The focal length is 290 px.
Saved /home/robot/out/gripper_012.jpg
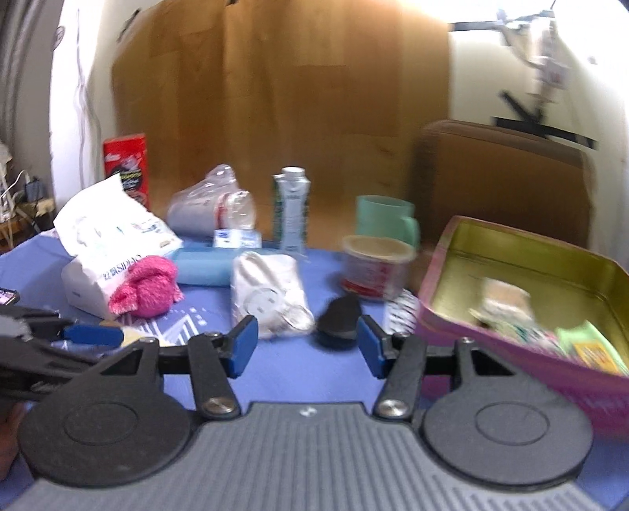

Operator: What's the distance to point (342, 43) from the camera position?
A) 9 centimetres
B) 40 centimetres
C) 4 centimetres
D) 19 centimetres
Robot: B) 40 centimetres
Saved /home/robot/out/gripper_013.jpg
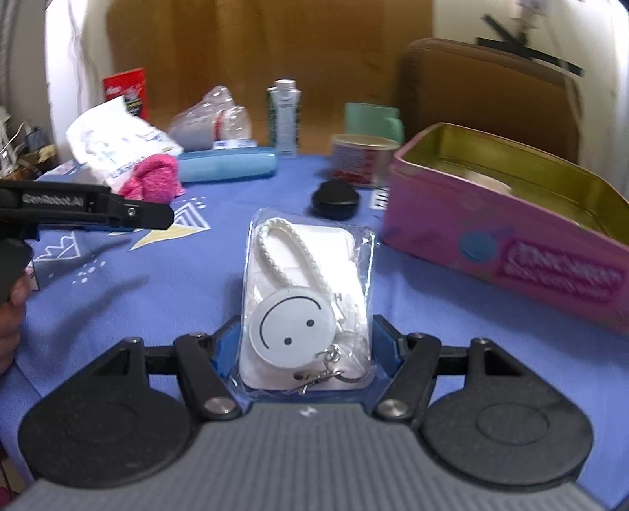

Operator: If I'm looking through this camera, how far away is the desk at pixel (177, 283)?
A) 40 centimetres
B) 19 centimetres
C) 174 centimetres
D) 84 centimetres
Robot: B) 19 centimetres
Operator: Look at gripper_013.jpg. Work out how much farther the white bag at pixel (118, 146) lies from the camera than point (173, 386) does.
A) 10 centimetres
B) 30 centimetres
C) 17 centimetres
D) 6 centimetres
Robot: C) 17 centimetres
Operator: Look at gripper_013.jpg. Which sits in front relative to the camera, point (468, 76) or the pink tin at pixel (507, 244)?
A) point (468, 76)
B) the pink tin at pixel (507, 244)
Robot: B) the pink tin at pixel (507, 244)
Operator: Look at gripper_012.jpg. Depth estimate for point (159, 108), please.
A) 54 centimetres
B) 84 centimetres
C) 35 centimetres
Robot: A) 54 centimetres
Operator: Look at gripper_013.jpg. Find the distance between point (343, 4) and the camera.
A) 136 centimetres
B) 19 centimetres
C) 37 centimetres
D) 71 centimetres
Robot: C) 37 centimetres
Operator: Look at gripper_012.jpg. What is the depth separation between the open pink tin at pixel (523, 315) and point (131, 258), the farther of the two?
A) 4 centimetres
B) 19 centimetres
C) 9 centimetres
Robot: A) 4 centimetres
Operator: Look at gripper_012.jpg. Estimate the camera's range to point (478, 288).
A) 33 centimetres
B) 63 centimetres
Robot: A) 33 centimetres
